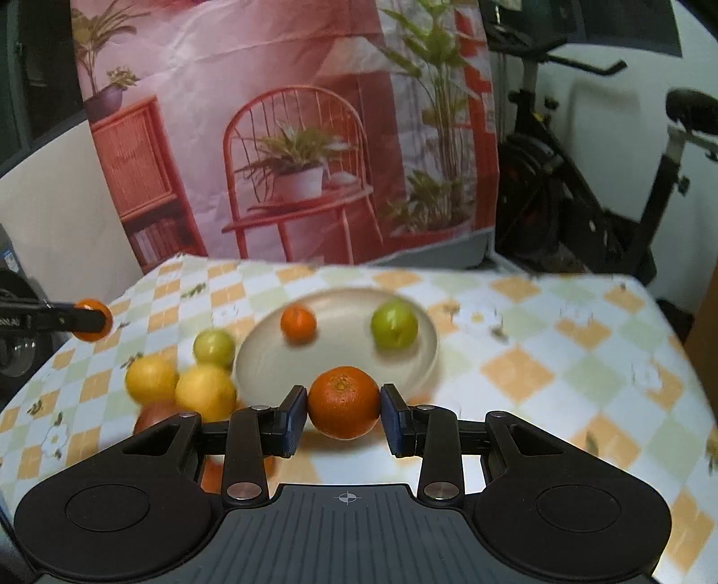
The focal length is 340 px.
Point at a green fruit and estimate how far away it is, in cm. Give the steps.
Position in the image: (395, 325)
Edge pixels: (394, 300), (394, 349)
Span in pixels = 349 - 300 = 49 px
Actual span ≈ 4.7 cm
Distance = focal length × actual span / span in pixels = 340 × 4.7 / 49 = 32.6 cm
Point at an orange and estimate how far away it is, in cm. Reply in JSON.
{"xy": [342, 404], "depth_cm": 13.7}
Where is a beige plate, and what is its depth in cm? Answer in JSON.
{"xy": [268, 365], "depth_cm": 34.2}
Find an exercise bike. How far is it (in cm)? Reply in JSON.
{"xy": [547, 207], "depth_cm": 100.4}
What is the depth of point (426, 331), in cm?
31.6
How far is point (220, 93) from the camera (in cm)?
69.8
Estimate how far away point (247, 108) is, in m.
0.745
